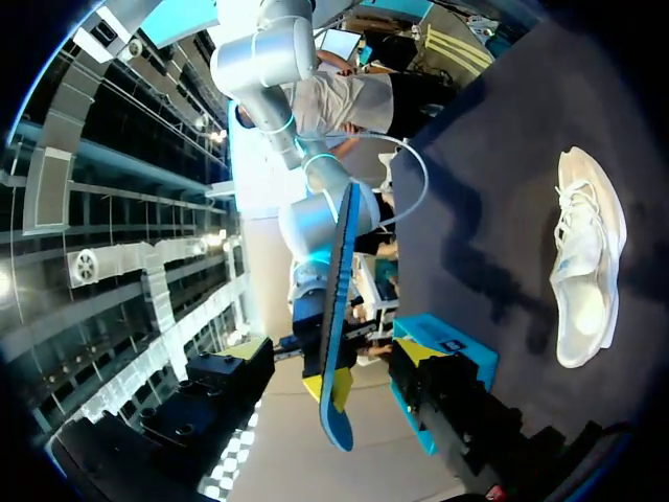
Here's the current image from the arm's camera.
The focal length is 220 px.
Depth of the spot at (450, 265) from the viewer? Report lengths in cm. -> Relative to the camera, the spot at (450, 265) sits at a depth of 58.4 centimeters.
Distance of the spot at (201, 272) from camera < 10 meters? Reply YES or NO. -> YES.
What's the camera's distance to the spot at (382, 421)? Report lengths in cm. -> The depth of the spot at (382, 421) is 168.8 centimeters.
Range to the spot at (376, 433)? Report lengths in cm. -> From where the picture was taken, the spot at (376, 433) is about 154.3 centimeters away.
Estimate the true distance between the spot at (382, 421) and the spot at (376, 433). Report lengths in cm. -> Going straight from the spot at (382, 421) to the spot at (376, 433) covers 16.4 centimeters.
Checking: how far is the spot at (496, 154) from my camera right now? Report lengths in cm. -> The estimated depth of the spot at (496, 154) from the camera is 33.8 centimeters.
